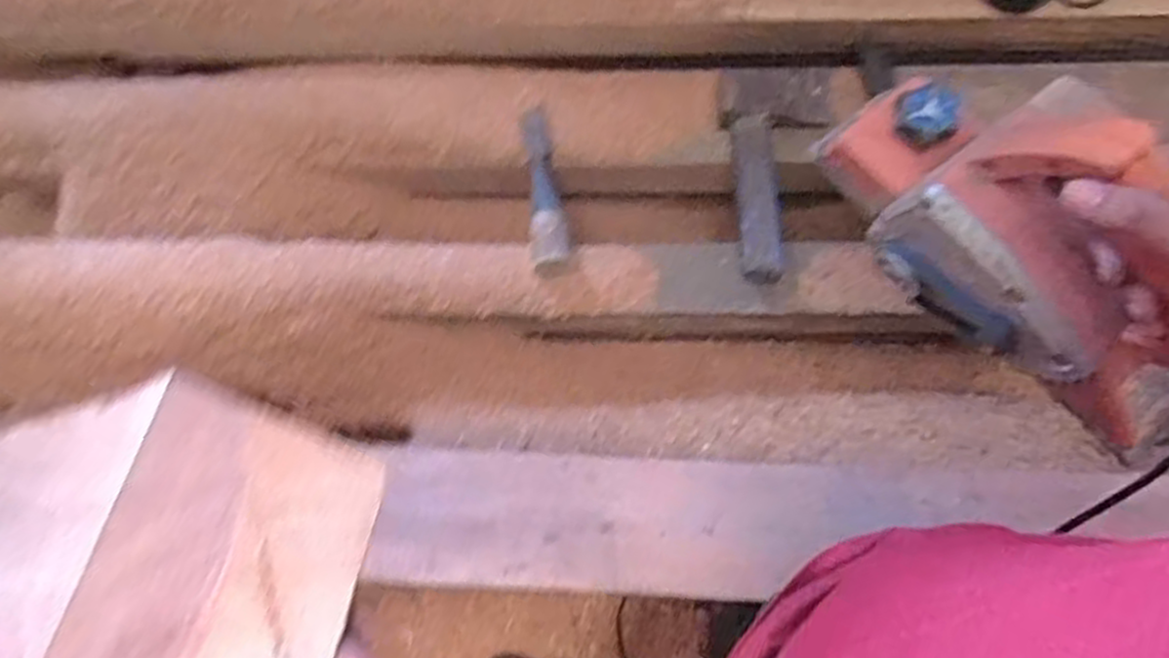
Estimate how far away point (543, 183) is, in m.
0.768
